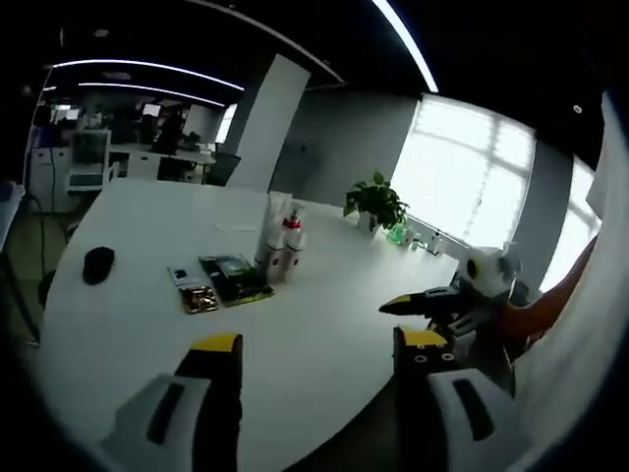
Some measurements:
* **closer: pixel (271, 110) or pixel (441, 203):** Pixel (441, 203)
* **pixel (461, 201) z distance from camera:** 6.6 ft
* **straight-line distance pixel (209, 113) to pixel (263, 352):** 19.0 ft
